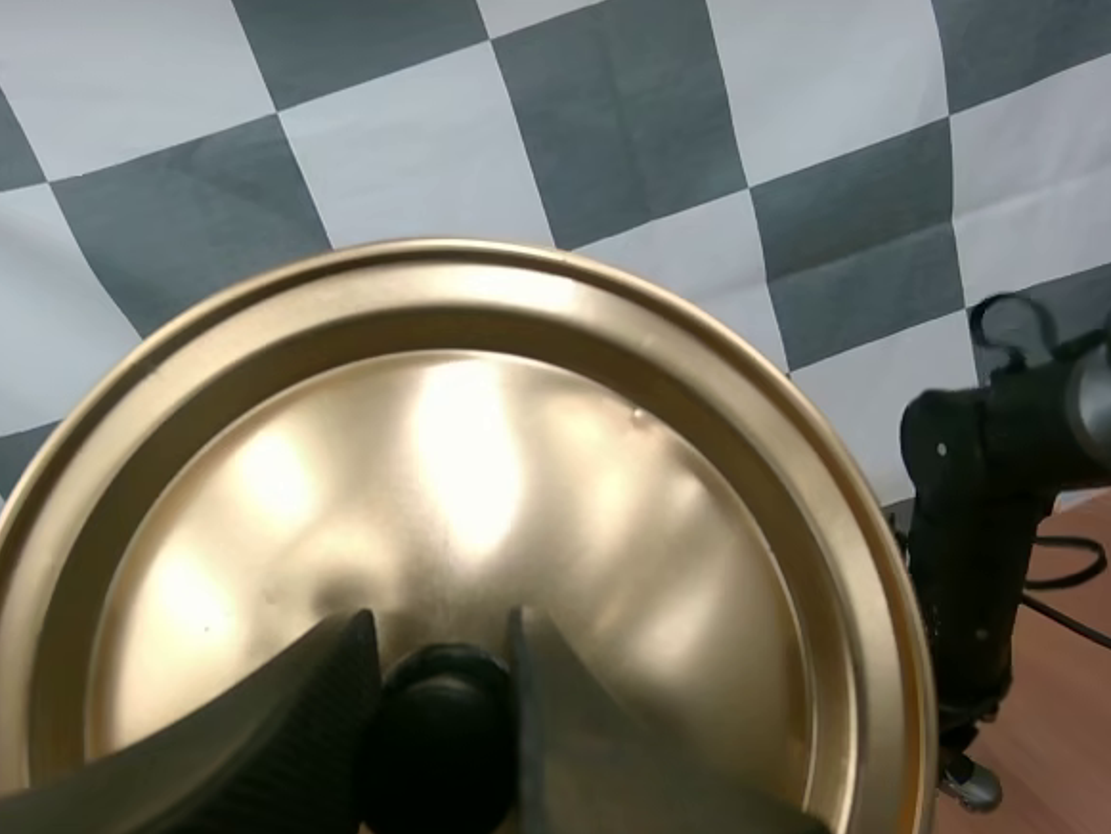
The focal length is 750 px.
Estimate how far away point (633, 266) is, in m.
0.583
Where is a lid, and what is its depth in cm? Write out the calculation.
Location: (427, 433)
Edges: (8, 503), (911, 598)
Apparent size = √((911 − 8)² + (598 − 503)²) = 908 px
Actual size ≈ 16.6 cm
Depth = focal length × actual size ÷ apparent size = 750 × 16.6 ÷ 908 = 13.7 cm
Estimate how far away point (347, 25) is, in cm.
50.4
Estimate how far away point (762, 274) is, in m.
0.596
